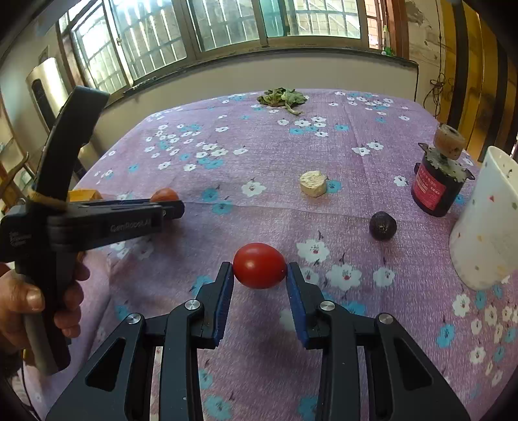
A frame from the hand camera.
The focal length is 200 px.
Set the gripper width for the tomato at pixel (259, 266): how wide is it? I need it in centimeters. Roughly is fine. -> Roughly 3 centimeters.
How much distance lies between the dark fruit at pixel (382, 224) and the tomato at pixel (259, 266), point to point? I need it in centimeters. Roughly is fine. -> Roughly 11 centimeters.
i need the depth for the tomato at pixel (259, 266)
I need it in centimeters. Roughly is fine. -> Roughly 11 centimeters.
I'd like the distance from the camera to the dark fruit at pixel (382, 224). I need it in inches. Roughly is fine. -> Roughly 6 inches.
